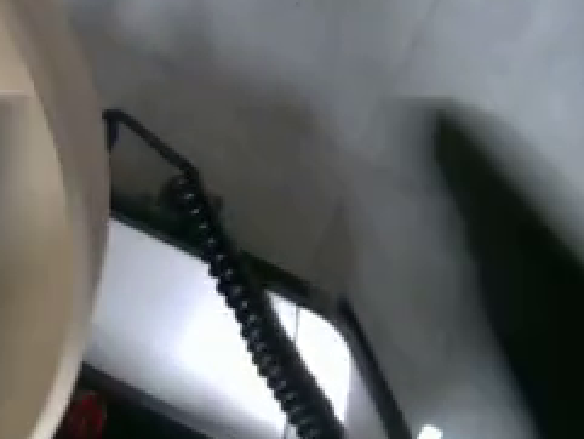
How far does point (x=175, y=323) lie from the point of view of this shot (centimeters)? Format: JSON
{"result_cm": 48}
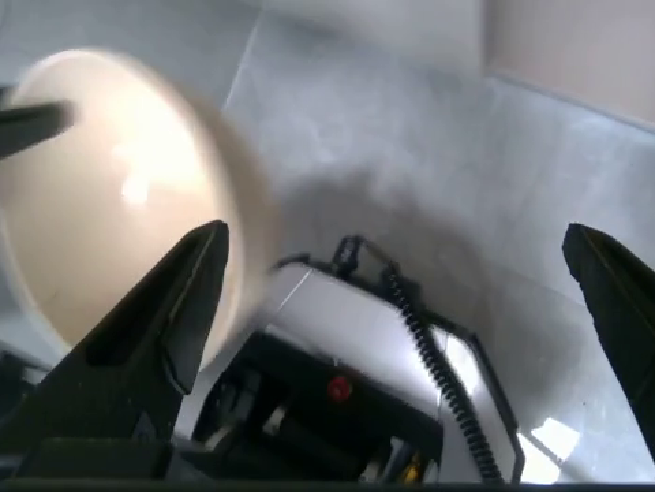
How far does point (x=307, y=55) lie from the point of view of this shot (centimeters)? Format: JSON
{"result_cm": 79}
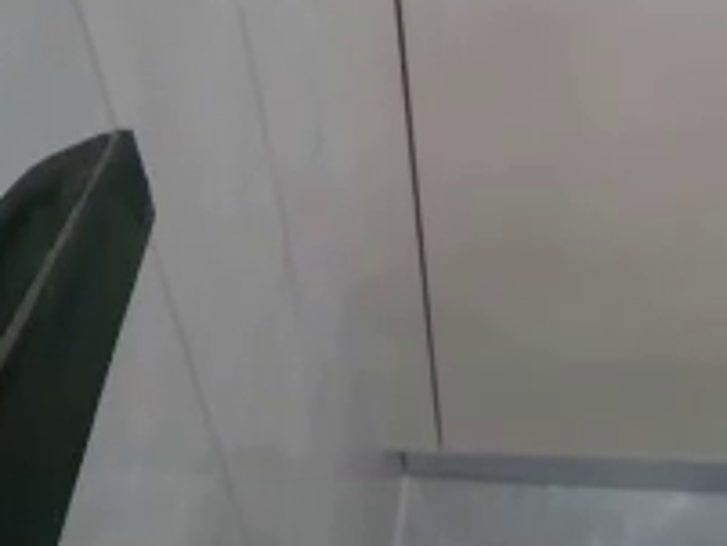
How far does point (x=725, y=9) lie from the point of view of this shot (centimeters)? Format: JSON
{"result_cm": 46}
